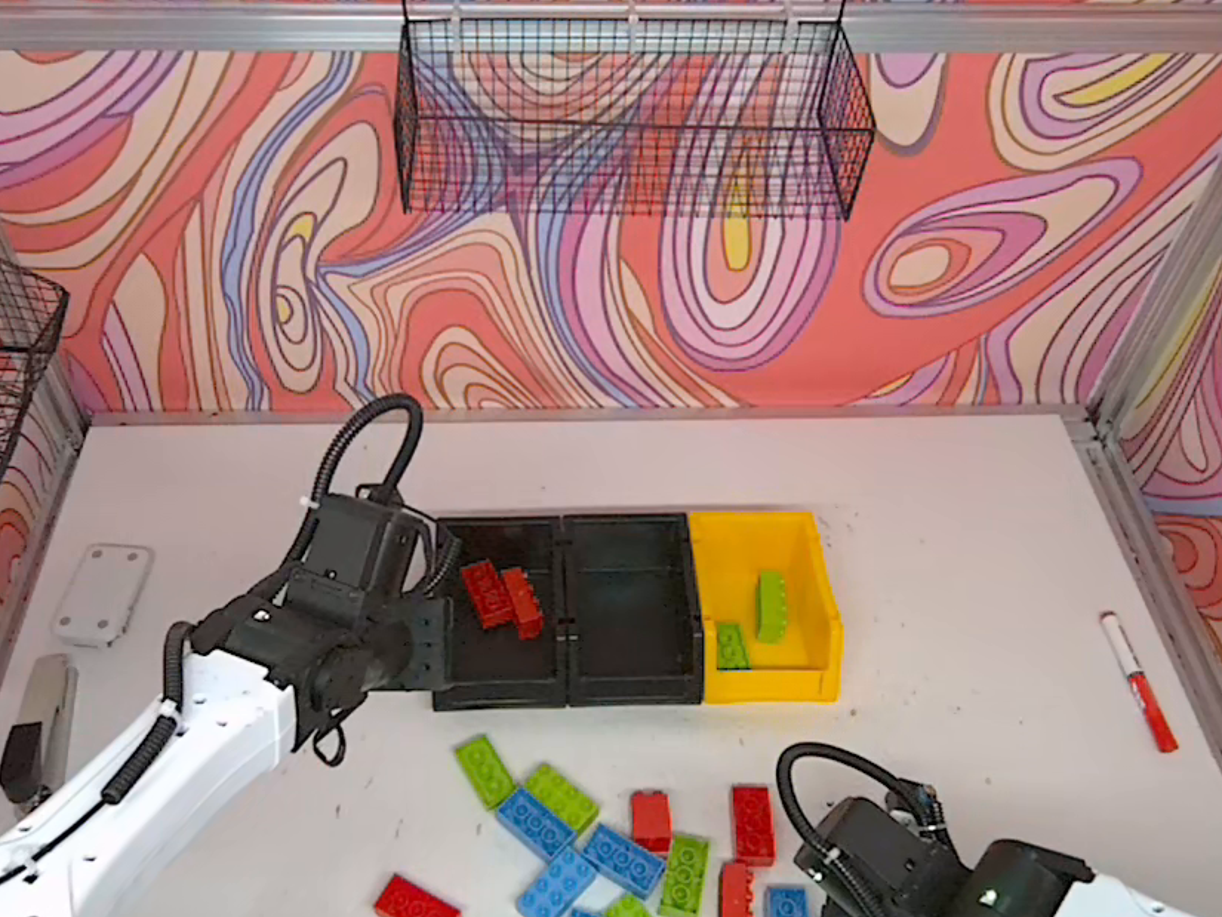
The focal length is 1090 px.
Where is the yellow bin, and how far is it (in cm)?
(730, 566), 111.2 cm
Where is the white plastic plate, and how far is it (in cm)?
(108, 584), 107.3 cm
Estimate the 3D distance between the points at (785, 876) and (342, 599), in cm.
47.5
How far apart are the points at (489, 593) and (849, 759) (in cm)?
41.6
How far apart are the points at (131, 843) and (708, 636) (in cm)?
58.8
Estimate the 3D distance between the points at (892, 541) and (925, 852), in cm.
51.9
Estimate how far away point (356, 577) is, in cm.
64.9
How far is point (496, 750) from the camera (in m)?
0.963
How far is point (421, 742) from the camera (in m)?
0.973
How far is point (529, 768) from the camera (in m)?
0.957
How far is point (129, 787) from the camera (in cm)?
48.8
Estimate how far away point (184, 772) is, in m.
0.511
